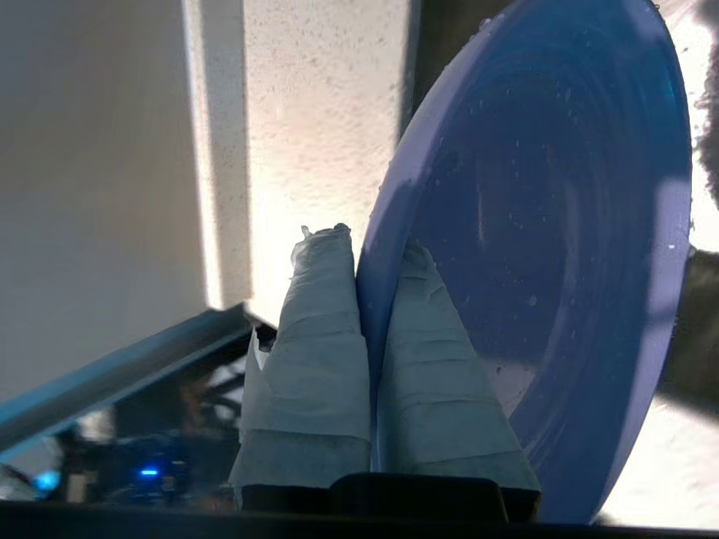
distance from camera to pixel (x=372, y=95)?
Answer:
Roughly 13.2 in
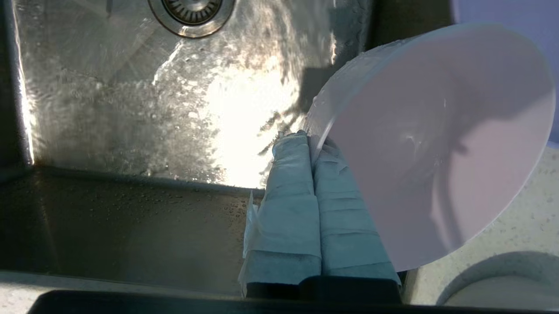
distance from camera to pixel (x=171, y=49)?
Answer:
Roughly 15.4 in
